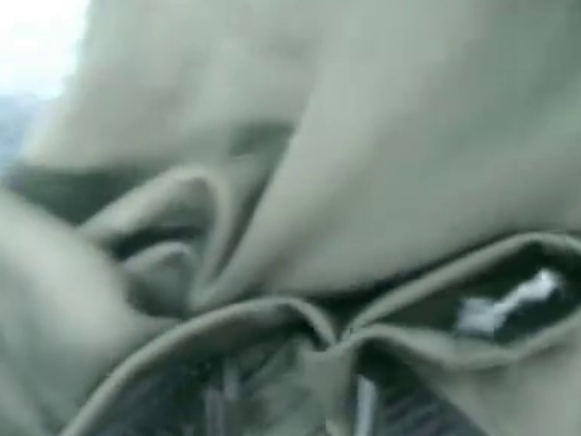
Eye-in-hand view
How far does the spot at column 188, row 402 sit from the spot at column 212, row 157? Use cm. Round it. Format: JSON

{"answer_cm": 5}

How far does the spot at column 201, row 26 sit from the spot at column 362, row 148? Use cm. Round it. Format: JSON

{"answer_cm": 4}

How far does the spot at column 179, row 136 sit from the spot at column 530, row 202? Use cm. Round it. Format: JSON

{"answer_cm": 7}

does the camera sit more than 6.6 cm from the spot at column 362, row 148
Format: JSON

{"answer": true}

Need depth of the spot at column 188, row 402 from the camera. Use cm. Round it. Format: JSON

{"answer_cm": 13}

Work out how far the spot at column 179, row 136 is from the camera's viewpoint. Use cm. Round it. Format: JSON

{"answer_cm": 14}

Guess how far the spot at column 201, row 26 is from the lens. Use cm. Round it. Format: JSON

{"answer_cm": 13}

